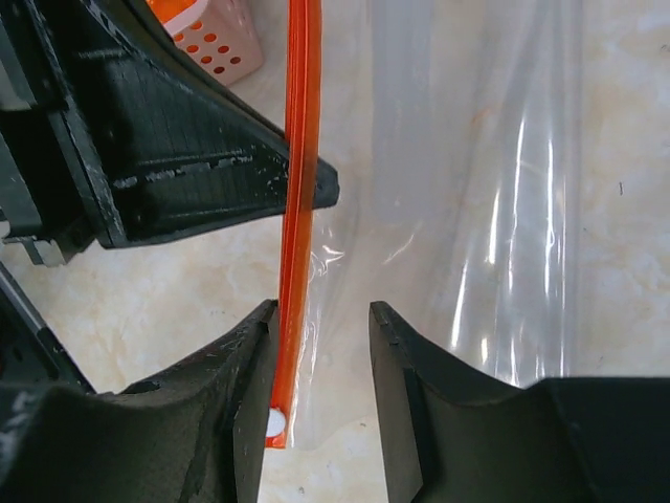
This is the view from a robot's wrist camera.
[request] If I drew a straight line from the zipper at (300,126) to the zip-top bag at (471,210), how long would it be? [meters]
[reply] 0.147 metres
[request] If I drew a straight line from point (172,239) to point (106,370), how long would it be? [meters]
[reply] 0.255 metres
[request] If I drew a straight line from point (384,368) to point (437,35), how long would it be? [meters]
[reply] 0.246 metres
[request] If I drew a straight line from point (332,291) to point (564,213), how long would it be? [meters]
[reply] 0.151 metres
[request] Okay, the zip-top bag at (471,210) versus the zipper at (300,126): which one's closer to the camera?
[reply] The zipper
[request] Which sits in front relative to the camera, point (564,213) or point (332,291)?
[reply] Point (564,213)
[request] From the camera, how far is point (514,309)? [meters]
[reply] 0.242 metres
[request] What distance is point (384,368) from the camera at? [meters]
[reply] 0.114 metres
